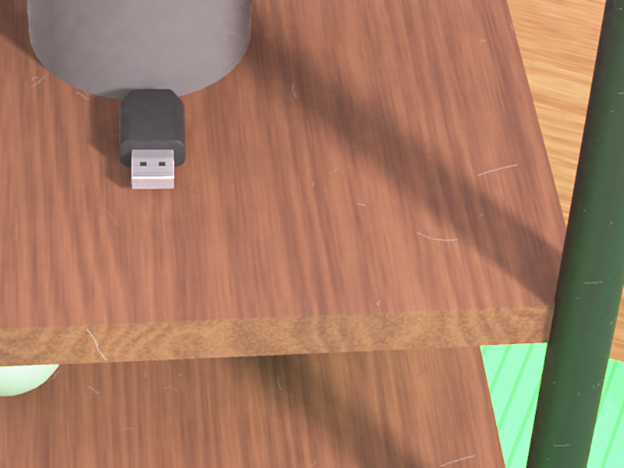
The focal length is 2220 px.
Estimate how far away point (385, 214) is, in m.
0.63
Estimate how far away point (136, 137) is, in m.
0.63
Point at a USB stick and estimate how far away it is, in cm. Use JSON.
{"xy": [152, 136], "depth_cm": 63.4}
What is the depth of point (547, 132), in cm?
149.8
